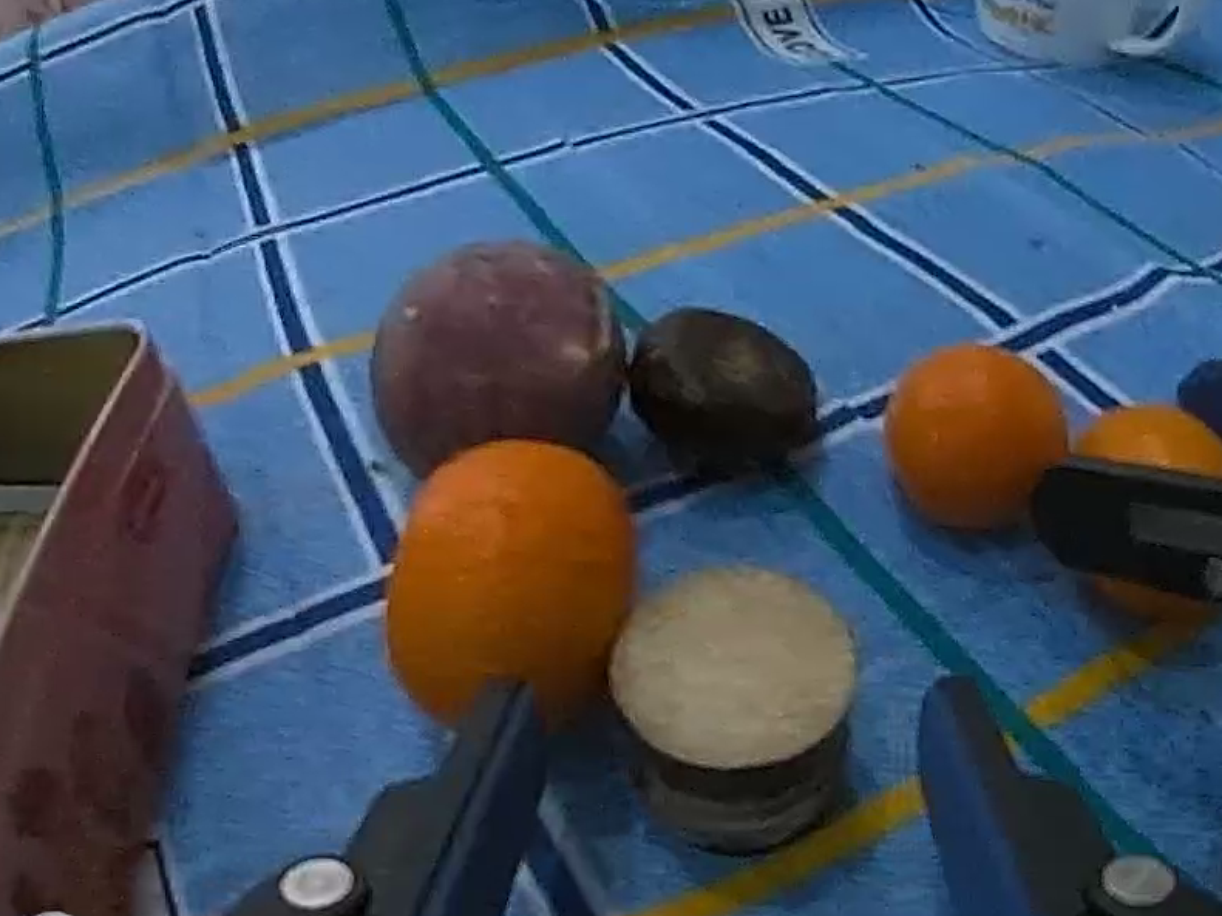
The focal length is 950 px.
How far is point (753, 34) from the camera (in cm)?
37.6
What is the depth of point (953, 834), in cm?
9.4
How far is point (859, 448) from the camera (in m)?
0.20
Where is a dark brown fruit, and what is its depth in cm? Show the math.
Pixel: (728, 393)
Endpoints: (723, 312), (723, 471)
Size in the image = 471 - 312 = 159 px
True size ~ 3.3 cm
Depth = focal length * true size / size in the image = 950 * 3.3 / 159 = 19.7 cm
